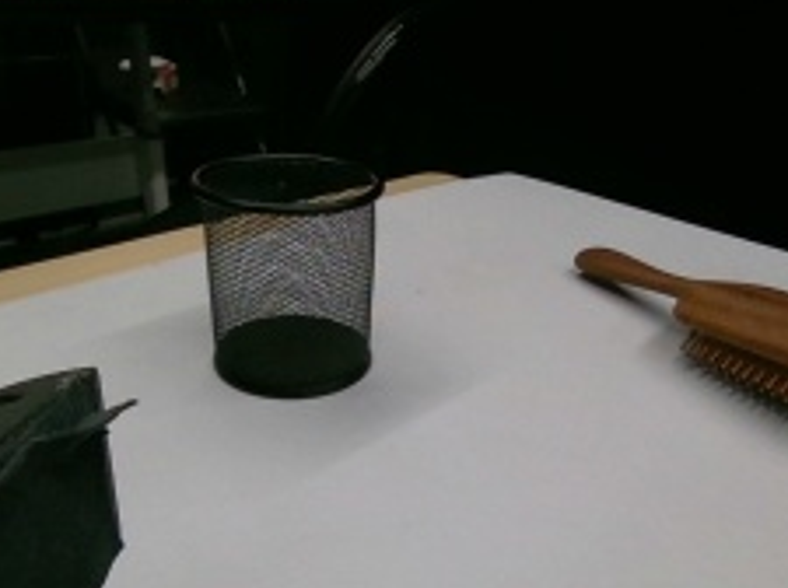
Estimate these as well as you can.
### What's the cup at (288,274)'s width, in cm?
7.8

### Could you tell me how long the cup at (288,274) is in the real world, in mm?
126

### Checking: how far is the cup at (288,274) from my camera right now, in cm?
34.4

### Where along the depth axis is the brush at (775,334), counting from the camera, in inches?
15.4

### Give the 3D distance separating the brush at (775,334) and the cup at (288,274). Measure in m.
0.247

